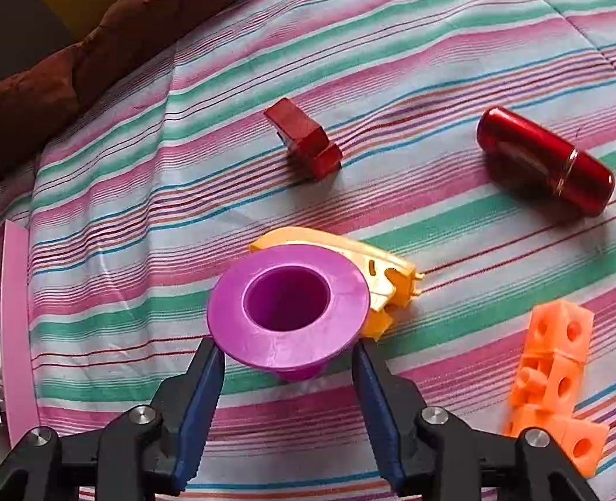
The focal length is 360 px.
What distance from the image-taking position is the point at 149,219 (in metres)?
0.22

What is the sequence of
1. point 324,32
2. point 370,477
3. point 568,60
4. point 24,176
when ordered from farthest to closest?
point 24,176, point 324,32, point 568,60, point 370,477

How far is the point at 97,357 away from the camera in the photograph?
19.1 cm

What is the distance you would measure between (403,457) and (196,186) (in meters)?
0.20

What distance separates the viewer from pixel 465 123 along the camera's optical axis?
0.565ft

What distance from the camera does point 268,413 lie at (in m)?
0.15

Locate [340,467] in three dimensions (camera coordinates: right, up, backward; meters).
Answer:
(0.015, -0.090, -0.129)

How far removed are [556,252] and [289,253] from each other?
0.12m

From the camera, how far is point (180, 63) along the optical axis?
11.55 inches

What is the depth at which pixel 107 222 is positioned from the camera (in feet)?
0.78

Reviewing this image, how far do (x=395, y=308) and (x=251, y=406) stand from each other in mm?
79

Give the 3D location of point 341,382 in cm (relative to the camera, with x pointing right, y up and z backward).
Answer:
(1.5, -5.6, -14.5)

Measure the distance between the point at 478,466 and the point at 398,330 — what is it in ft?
0.28

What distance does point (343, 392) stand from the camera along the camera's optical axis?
0.467 feet

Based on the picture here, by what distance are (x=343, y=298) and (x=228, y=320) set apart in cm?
3.5

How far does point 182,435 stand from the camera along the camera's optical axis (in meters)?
0.07

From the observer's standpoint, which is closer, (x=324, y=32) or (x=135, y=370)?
(x=135, y=370)

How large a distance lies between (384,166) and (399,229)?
0.123 ft

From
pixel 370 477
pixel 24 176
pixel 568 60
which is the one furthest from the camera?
pixel 24 176

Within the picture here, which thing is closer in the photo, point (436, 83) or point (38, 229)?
point (436, 83)

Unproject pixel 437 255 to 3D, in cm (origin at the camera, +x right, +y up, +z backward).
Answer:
(5.8, -0.2, -15.3)

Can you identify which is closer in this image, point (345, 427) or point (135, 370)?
point (345, 427)

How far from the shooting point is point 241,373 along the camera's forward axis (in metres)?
0.16
